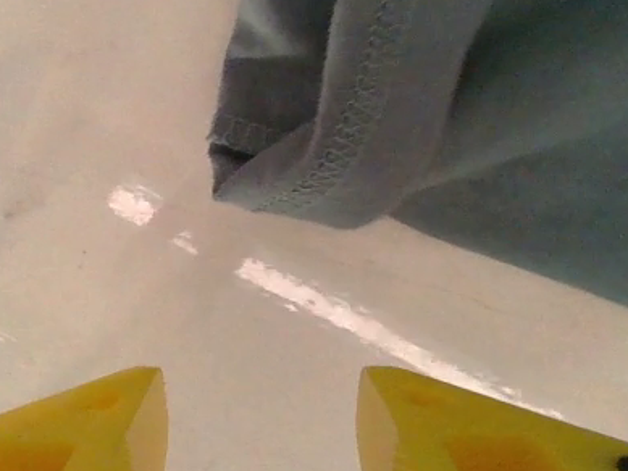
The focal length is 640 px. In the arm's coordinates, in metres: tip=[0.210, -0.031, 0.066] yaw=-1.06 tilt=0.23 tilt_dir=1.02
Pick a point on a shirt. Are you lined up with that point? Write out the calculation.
Shirt: at (291, 171)
Going straight down, the gripper lands at: (286, 259)
Error right in the image ≈ 0.003 m
Error up in the image ≈ 0.027 m
Image right, in the arm's axes = (cos(yaw), sin(yaw)) = (cos(-1.06), sin(-1.06)) = (0.489, -0.872)
Image up, in the arm's axes = (-sin(yaw), cos(yaw)) = (0.872, 0.489)
Move = error right × image right + error up × image up = 0.003 × (0.489, -0.872) + 0.027 × (0.872, 0.489) = (0.025, 0.011) m
New position = tip + move = (0.210, -0.031) + (0.025, 0.011) = (0.235, -0.020) m
Distance to move = √(0.025² + 0.011²) = 0.027 m
Lined up (within 0.02 m)? 0.027 ≥ 0.02, so no
